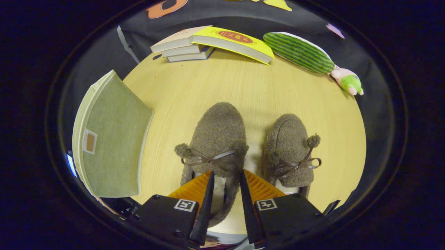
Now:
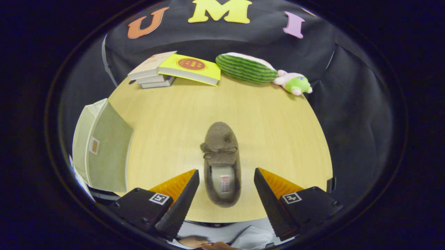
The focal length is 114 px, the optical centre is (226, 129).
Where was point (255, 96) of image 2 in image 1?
[314, 85]
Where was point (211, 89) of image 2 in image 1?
[263, 68]
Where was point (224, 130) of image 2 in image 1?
[300, 128]
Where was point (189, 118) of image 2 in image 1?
[237, 102]
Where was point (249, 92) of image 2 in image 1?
[307, 80]
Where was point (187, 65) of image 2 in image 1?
[230, 36]
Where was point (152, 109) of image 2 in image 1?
[181, 86]
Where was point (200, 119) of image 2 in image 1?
[253, 104]
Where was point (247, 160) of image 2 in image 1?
hidden
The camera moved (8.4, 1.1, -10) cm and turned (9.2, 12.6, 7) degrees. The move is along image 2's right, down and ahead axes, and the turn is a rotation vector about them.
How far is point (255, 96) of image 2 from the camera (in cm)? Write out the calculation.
In image 1: (314, 85)
Lens distortion: too large to triangulate
Estimated depth ≈ 44.3 cm
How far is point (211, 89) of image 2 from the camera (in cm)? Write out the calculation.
In image 1: (263, 68)
Lens distortion: too large to triangulate
Estimated depth ≈ 44.1 cm
